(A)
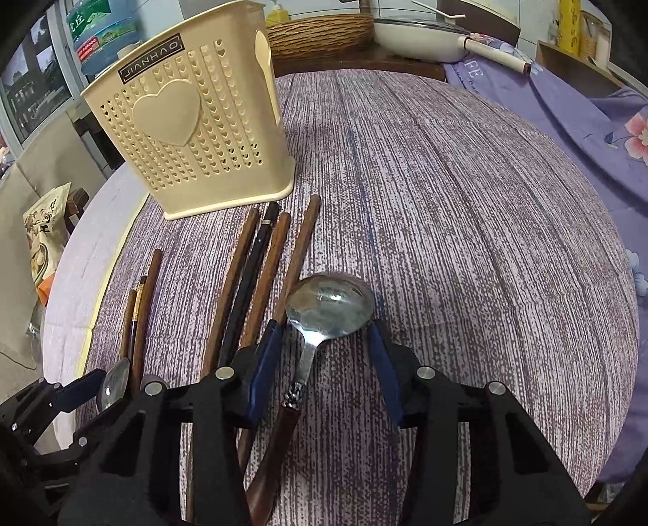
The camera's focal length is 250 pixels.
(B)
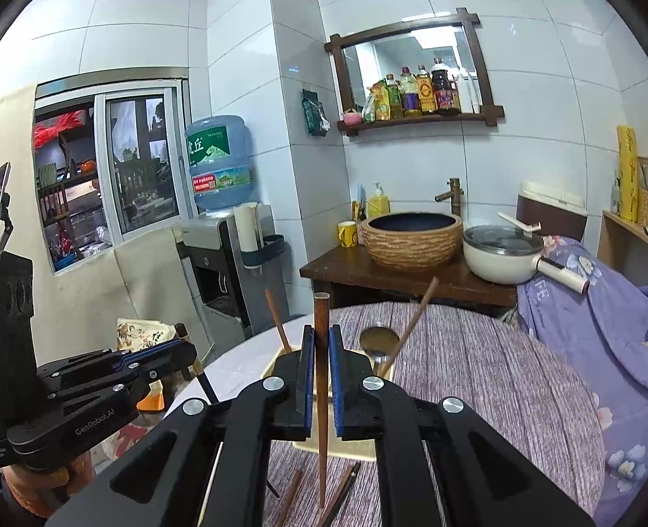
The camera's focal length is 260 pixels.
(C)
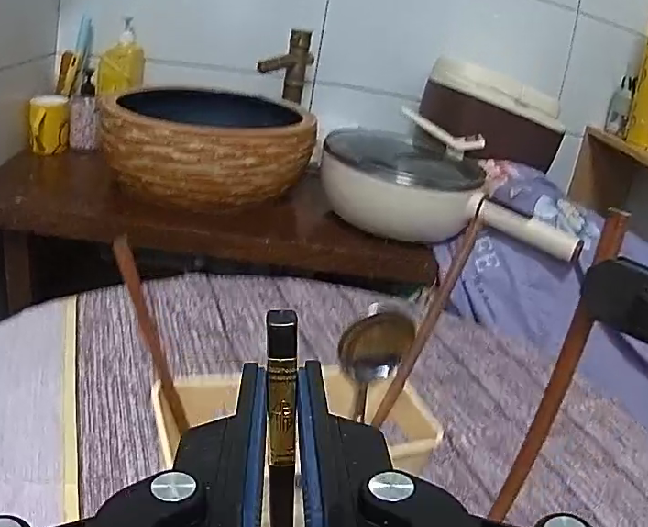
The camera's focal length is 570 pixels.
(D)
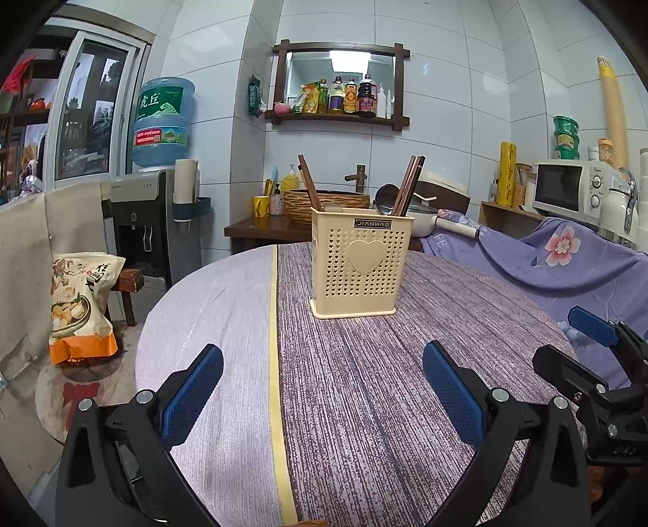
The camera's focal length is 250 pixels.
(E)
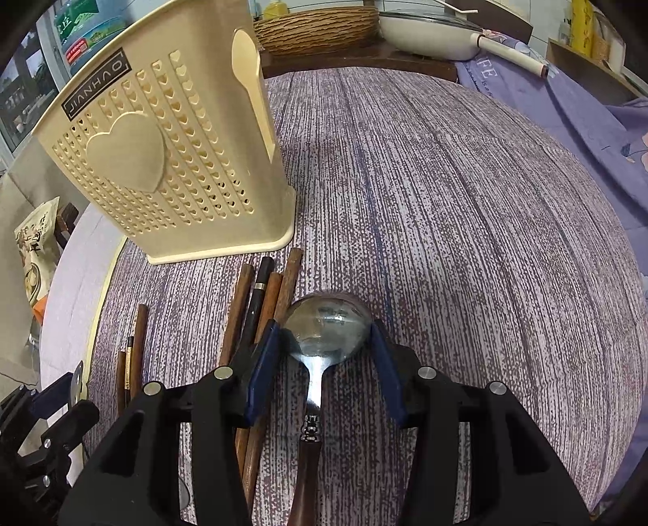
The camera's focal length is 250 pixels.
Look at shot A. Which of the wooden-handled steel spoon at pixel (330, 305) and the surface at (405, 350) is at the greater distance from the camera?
the wooden-handled steel spoon at pixel (330, 305)

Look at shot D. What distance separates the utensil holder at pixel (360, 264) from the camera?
roughly 0.340 meters

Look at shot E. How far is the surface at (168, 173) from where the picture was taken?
roughly 0.105 meters

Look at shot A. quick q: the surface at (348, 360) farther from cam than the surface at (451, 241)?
no

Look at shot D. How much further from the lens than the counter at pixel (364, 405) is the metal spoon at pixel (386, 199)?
roughly 0.161 meters

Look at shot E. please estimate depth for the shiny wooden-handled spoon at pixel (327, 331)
roughly 0.116 meters

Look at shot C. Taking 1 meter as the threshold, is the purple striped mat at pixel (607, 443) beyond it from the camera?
no

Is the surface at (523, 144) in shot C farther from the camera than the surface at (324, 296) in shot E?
yes

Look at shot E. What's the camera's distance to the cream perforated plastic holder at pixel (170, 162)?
roughly 0.099 meters

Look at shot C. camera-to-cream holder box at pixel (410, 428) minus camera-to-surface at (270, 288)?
roughly -0.392 meters

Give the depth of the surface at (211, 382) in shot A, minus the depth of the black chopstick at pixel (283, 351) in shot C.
-0.051 meters

